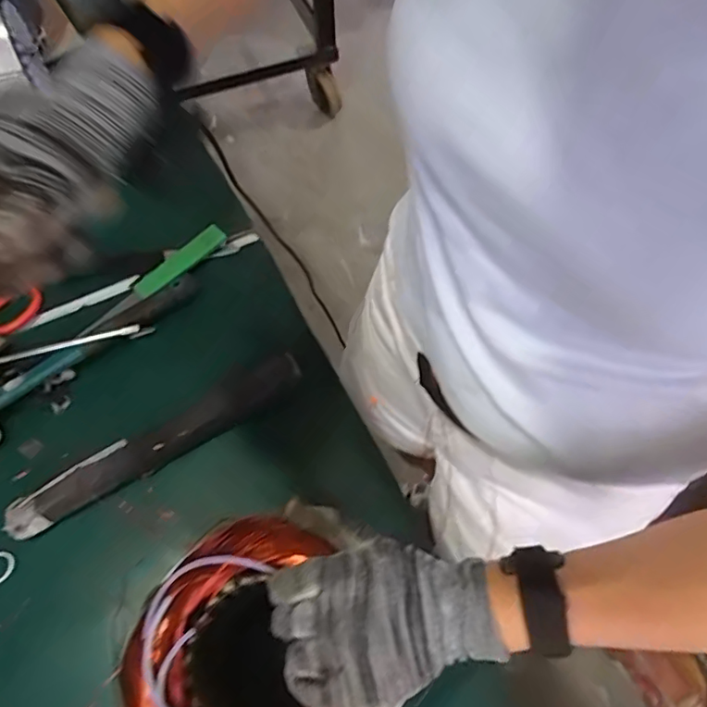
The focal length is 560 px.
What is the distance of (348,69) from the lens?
2.001 m

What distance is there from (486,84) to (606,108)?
0.155ft

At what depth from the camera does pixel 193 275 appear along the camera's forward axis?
630 mm

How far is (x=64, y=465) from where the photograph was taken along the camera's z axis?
57.4cm

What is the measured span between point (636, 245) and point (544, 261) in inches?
1.80

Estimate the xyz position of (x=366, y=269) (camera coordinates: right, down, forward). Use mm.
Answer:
(37, -230, 1526)

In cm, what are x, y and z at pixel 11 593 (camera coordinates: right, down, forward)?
(-29.7, 20.8, 48.3)

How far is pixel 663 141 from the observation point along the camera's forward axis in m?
0.174

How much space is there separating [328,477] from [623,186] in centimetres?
44.3

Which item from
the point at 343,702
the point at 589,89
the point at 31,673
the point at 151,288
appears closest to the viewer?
the point at 589,89

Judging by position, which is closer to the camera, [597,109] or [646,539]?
[597,109]

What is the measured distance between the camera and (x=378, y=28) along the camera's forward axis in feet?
6.746

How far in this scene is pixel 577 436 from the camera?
0.347 metres

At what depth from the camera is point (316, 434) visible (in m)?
0.575

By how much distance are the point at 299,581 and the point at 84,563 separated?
30.3 cm

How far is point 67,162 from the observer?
0.247 meters

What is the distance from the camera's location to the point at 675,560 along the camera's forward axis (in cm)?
28.7

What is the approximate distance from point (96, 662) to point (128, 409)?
247 mm

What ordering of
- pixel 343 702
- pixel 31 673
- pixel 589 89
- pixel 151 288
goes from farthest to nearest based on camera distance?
pixel 151 288, pixel 31 673, pixel 343 702, pixel 589 89

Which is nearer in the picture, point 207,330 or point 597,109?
point 597,109

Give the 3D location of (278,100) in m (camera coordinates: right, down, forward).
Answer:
(-0.249, -0.836, 1.838)

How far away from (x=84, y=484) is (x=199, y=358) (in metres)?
0.201

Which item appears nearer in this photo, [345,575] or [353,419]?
[345,575]
